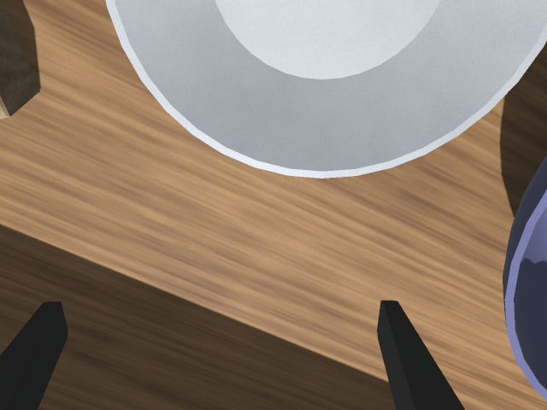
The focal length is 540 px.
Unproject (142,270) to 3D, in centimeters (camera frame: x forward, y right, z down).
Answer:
(25.7, -6.3, 3.1)

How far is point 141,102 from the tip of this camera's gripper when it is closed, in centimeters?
12.1

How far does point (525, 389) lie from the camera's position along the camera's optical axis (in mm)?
300

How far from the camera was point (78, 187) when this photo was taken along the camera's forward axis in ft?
0.769

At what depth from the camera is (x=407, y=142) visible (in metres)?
0.206

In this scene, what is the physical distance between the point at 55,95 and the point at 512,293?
18.8cm

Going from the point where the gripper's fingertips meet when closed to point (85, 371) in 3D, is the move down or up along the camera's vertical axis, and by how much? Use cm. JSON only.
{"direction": "down", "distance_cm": 6.5}

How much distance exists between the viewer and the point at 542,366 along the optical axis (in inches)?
8.88

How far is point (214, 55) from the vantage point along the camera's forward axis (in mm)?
199

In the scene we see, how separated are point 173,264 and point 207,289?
0.85 inches

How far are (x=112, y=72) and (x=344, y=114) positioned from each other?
3.62 inches

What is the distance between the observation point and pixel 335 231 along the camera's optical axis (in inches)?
9.77

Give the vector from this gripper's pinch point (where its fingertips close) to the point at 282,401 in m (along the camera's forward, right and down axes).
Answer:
(0.178, 0.017, 0.084)

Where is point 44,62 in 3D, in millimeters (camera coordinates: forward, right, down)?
(208, -90, -56)

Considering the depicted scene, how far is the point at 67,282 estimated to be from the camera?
0.852 feet

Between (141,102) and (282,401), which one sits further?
(282,401)

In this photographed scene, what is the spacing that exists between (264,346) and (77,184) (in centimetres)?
12.6

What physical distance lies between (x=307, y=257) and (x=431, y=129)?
85 mm

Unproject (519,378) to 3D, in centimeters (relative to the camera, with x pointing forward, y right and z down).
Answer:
(29.6, 13.1, 9.3)

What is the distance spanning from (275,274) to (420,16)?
129 mm

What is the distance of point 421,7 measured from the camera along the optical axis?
0.198 meters

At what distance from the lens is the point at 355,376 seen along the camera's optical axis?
293 mm
